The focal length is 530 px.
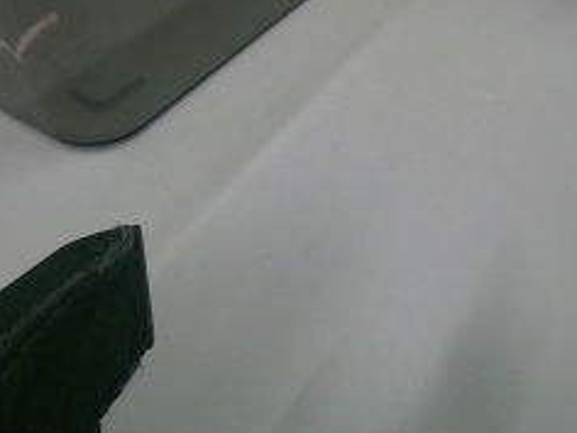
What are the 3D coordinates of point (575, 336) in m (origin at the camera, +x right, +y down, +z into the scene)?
(0.087, 0.036, 0.151)

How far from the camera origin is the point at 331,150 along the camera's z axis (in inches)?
7.78

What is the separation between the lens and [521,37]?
0.240 m

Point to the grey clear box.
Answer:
[108, 15]

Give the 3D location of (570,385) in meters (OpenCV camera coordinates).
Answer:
(0.080, 0.048, 0.142)

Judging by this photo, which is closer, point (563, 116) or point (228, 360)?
point (228, 360)

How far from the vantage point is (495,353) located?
5.87 inches

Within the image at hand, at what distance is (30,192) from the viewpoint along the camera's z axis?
0.616 feet

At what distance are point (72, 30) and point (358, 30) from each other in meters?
0.124

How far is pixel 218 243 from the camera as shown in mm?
174

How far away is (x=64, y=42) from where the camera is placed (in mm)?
233

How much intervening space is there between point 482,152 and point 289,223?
0.081 meters

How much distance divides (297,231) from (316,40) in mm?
104

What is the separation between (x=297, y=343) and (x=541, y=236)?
91 millimetres

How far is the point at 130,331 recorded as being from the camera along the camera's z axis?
8.3 centimetres

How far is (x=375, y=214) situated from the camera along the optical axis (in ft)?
0.591

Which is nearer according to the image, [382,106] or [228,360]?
[228,360]

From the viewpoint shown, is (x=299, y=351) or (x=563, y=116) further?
(x=563, y=116)
